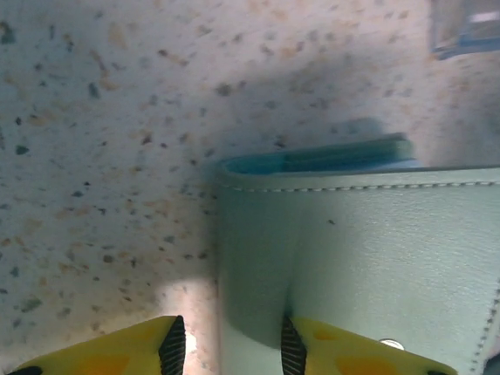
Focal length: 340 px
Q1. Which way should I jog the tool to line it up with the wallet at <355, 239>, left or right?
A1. Right, that's it.

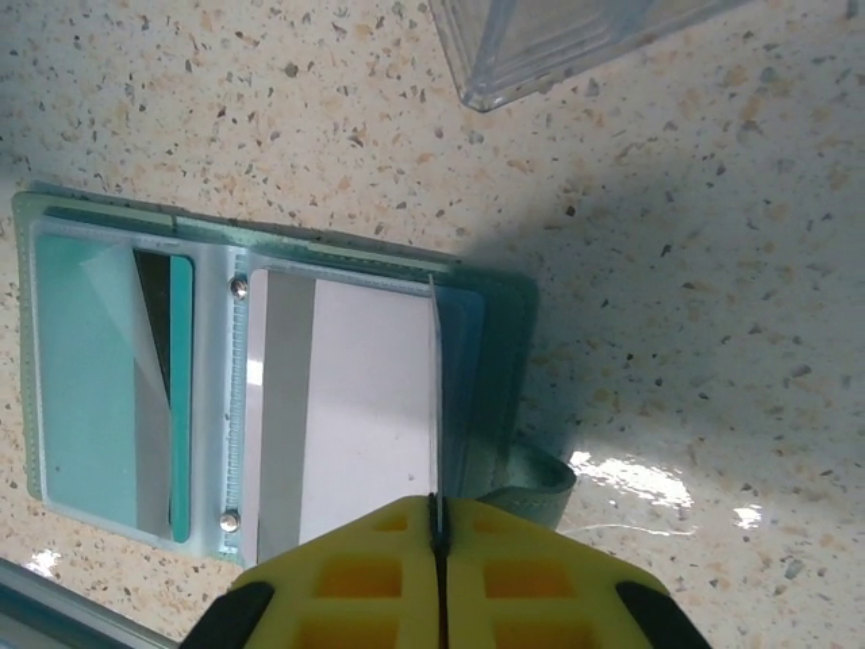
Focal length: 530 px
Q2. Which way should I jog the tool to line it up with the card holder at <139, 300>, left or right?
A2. Left, that's it.

